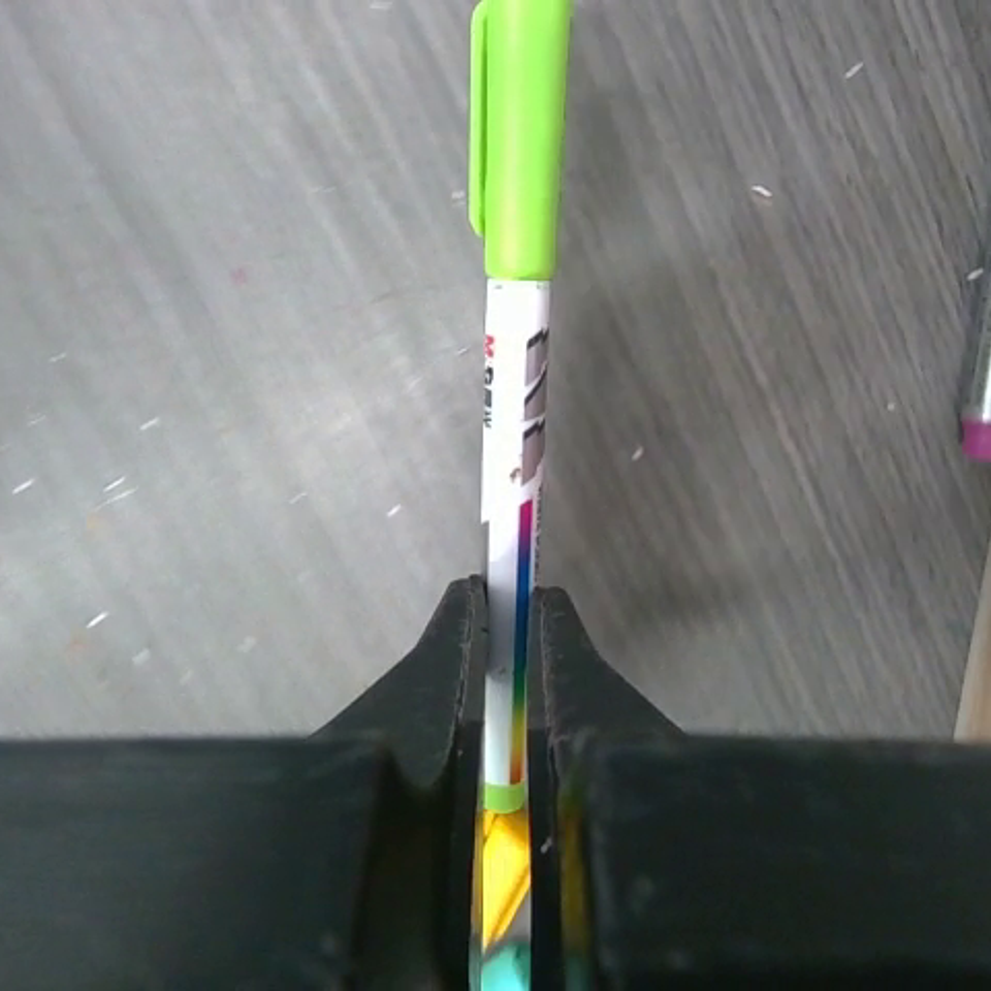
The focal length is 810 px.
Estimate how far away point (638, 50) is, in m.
0.14
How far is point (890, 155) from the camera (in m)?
0.14
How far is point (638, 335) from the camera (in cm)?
15.7
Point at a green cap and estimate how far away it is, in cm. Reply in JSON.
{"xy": [521, 36], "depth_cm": 11.1}
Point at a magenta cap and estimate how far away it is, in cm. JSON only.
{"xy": [989, 442], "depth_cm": 14.8}
